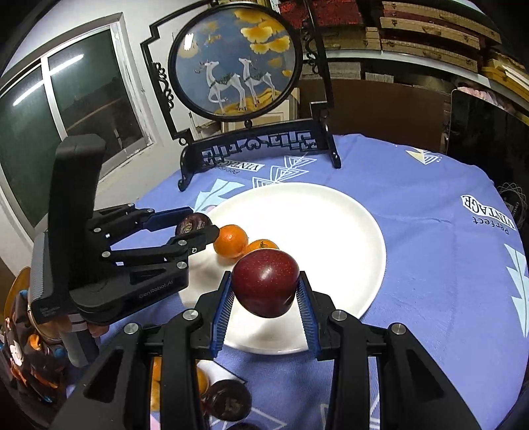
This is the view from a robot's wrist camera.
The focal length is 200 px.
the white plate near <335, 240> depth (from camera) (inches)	10.1
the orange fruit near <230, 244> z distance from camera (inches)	9.6
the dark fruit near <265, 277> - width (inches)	1.4
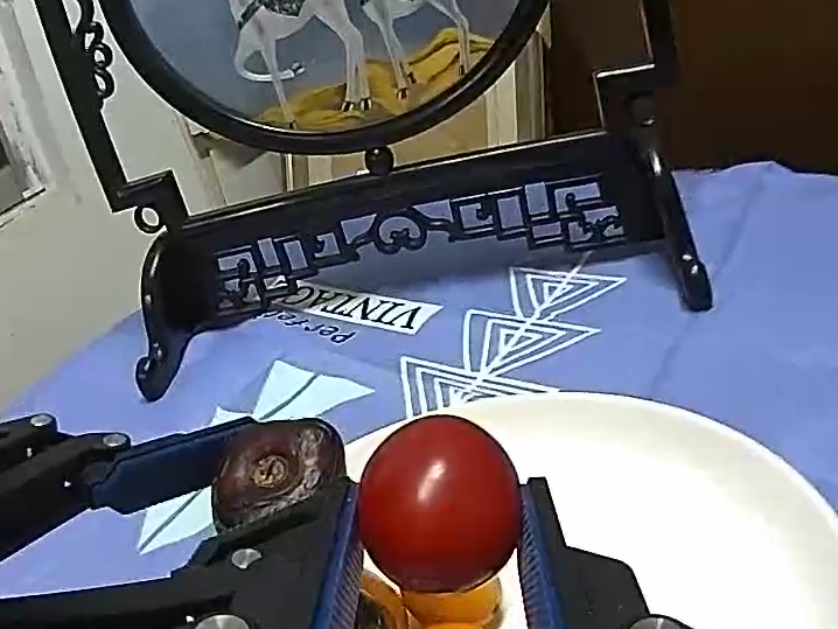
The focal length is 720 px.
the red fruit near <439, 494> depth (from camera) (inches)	4.2
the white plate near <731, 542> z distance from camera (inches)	10.1
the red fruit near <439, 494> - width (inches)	1.0
